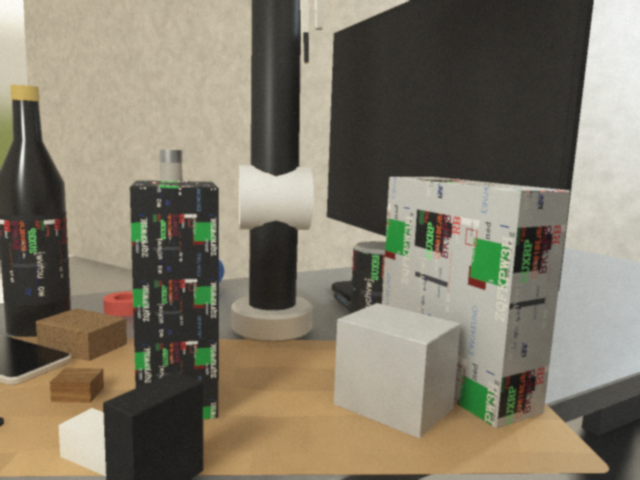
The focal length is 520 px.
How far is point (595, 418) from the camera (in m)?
1.94
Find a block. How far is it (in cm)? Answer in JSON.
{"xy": [77, 385], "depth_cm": 48.0}
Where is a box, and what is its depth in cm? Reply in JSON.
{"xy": [155, 431], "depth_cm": 34.3}
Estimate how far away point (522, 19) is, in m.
0.58
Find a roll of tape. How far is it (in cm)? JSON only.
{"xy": [119, 304], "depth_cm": 72.2}
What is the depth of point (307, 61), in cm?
40.6
